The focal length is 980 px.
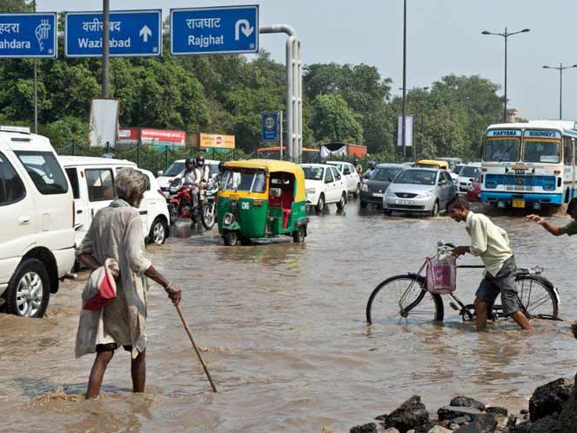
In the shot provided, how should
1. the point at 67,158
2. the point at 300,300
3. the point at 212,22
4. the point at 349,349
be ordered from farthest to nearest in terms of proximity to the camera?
the point at 212,22
the point at 67,158
the point at 300,300
the point at 349,349

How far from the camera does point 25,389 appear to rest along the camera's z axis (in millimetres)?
7701

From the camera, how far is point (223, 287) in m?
13.9

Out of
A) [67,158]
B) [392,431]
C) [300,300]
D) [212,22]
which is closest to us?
[392,431]

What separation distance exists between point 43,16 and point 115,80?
118 ft

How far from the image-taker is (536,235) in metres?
23.3

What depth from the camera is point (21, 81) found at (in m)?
59.2

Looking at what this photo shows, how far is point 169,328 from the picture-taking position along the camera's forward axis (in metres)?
10.5

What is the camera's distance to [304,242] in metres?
21.1

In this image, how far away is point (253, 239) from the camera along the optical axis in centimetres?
2147

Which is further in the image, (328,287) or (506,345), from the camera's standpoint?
(328,287)

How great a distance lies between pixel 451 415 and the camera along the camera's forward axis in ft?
20.8

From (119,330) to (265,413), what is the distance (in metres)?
1.23

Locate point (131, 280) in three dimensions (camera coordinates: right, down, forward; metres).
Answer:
(-1.09, 0.44, 6.78)

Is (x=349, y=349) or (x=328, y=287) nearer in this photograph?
(x=349, y=349)

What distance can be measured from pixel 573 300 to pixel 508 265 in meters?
3.41

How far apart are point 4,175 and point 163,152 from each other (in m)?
24.8

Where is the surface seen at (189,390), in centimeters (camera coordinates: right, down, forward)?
(-78, 139, 777)

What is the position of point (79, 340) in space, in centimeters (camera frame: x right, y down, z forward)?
(-147, 87, 686)

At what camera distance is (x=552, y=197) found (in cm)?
2955

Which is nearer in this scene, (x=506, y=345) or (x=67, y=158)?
(x=506, y=345)

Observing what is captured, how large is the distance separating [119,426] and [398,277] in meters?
4.46

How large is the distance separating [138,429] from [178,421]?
13.1 inches
